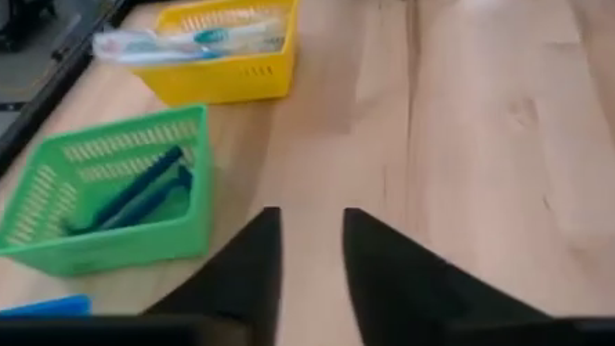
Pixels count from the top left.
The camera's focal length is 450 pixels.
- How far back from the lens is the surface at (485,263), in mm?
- Its depth is about 276mm.
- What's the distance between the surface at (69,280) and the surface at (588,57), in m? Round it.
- ~0.44m
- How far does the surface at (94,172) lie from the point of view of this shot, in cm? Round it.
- The depth is 37cm.
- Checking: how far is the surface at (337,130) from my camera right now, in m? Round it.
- Approximately 0.37m.
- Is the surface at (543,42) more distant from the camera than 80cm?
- nope
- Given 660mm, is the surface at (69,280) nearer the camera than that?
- yep
